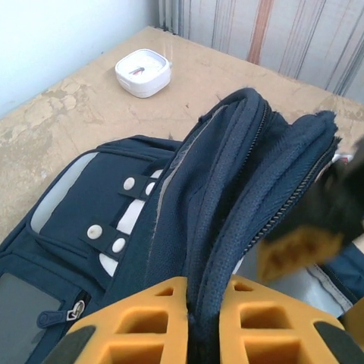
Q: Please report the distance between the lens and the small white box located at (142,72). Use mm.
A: 564 mm.
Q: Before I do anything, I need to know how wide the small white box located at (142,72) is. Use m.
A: 0.103 m.
